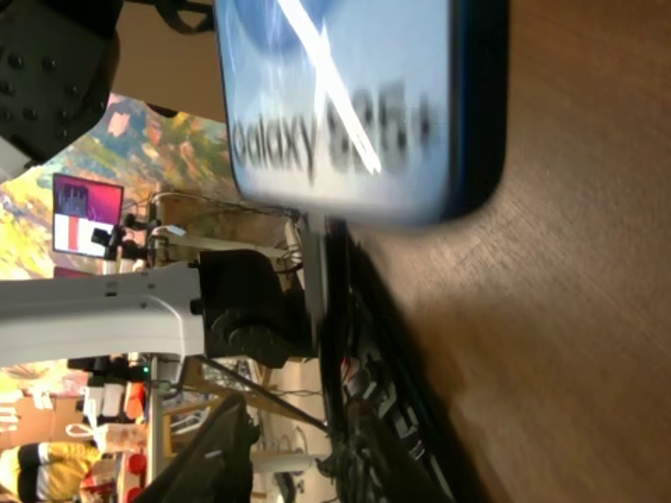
[request] Estimate the extra distance from the camera to the spot at 172,186 compared with the spot at 375,271.
[reply] Roughly 1.96 meters.
[request] Checking: how far is the small screen at 85,214 from the spot at 45,49?
[reply] Roughly 2.38 meters.
[request] How far is the colourful backdrop at 10,210 from where the picture was taken?
[reply] Roughly 2.24 meters.
[request] How far do you reckon the spot at 375,271 is from the colourful backdrop at 10,210?
[reply] Roughly 2.51 meters.
